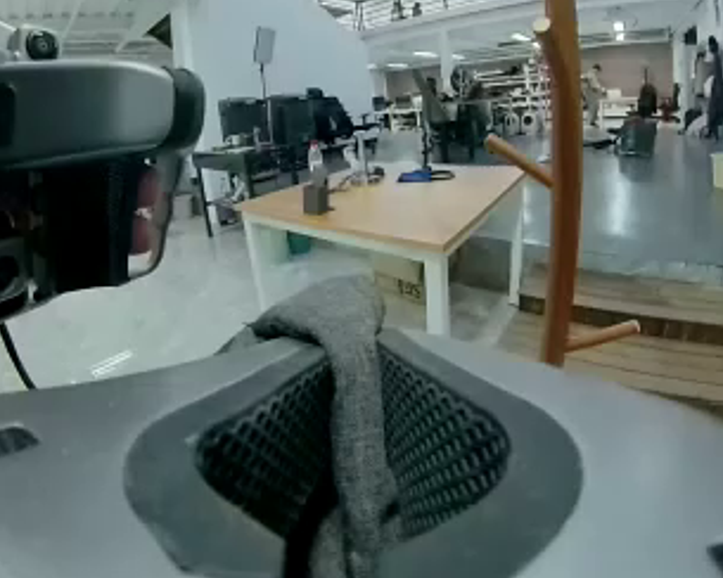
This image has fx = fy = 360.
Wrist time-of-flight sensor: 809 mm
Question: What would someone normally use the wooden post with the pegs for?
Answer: Hanging coats, hats or bags

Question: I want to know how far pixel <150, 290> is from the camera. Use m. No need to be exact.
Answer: 2.5 m

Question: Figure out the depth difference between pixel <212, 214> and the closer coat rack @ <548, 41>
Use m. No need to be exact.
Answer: 3.4 m

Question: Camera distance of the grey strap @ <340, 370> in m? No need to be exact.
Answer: 0.1 m

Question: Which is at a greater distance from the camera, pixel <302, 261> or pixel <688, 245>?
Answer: pixel <302, 261>

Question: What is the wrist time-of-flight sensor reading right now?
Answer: 809 mm

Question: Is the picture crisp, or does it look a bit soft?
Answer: A bit soft and blurry

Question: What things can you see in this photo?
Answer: There is a wooden-topped table with white legs, a wooden stand with pegs, a grey cloth, a bottle, a cardboard box, and desks with monitors in the background.

